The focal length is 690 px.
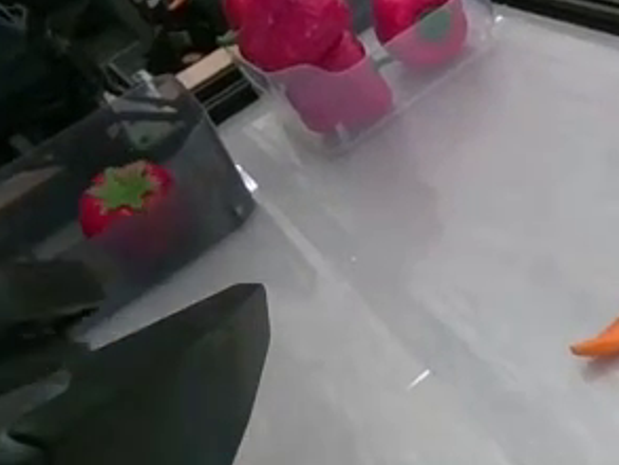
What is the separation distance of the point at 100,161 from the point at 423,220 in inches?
9.86

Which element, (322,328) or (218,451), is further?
(322,328)

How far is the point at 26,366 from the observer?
0.789ft

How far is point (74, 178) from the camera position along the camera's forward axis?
0.534m

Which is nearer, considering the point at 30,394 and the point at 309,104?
the point at 30,394

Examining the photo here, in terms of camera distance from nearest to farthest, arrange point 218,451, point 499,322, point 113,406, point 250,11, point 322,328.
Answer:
1. point 113,406
2. point 218,451
3. point 499,322
4. point 322,328
5. point 250,11

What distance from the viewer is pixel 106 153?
20.96 inches

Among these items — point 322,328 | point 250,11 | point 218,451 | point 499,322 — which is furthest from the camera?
point 250,11

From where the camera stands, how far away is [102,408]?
7.1 cm

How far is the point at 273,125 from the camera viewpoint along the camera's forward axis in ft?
2.002

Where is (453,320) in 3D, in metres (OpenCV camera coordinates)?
(0.075, 0.046, 0.352)

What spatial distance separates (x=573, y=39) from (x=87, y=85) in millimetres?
393

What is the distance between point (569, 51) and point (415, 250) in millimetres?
212

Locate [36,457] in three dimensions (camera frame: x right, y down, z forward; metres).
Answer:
(-0.022, 0.018, 0.063)

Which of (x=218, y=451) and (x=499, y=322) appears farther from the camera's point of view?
(x=499, y=322)

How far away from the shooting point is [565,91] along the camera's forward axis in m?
0.449

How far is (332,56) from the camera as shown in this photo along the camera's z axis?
48.8cm

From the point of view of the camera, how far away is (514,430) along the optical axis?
11.37 inches

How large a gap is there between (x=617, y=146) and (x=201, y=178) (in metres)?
0.270

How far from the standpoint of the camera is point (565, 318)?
31.7 centimetres

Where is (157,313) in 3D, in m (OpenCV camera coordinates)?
(-0.095, 0.052, 0.481)

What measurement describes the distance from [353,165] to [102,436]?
1.455ft

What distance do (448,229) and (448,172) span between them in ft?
0.184
